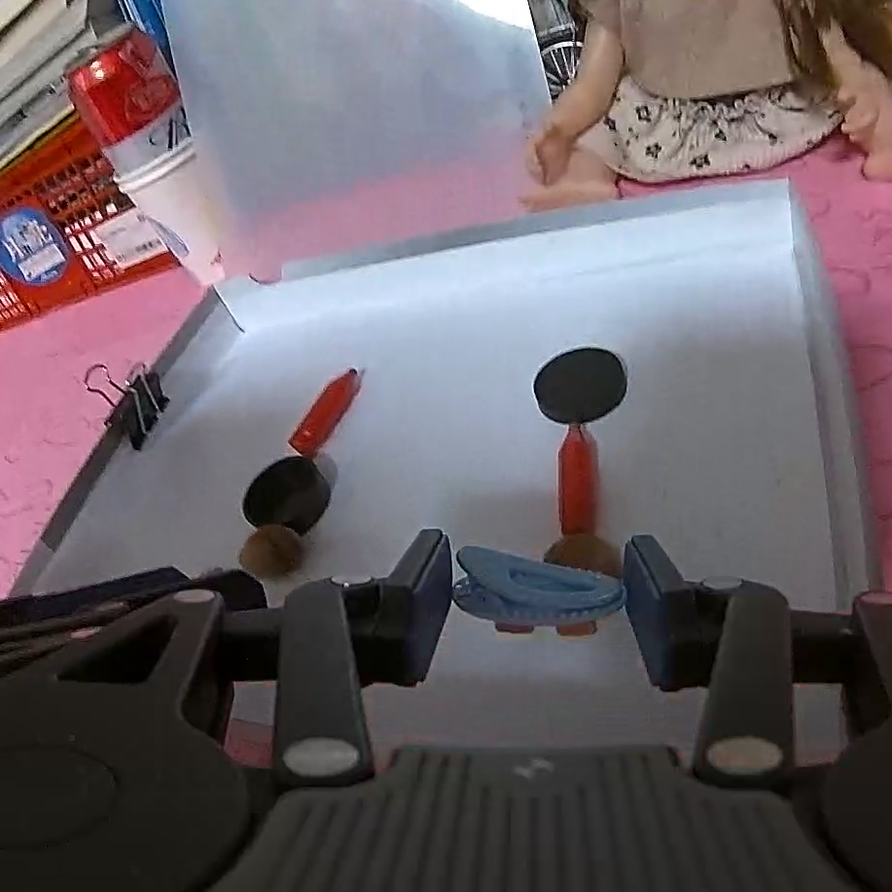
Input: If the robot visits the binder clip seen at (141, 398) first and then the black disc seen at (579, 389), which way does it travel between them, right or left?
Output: right
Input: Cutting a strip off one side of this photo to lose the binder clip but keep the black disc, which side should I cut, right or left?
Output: left
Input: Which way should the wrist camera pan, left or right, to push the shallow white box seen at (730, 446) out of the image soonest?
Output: left
